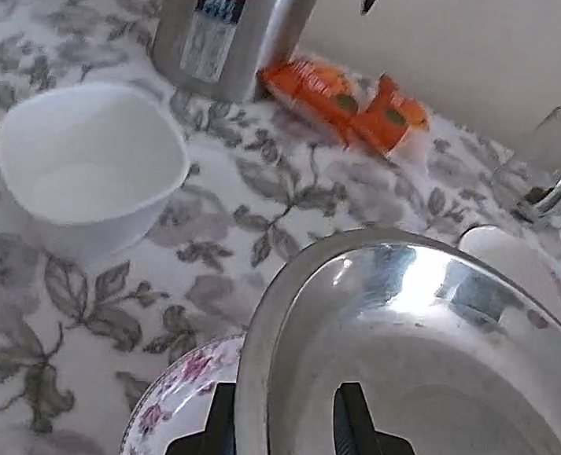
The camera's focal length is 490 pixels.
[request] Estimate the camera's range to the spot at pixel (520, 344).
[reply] 20.3 cm
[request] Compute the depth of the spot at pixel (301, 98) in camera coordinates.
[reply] 41.1 cm
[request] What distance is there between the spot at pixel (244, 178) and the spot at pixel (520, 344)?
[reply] 23.3 cm
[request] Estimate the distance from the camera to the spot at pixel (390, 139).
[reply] 41.7 cm
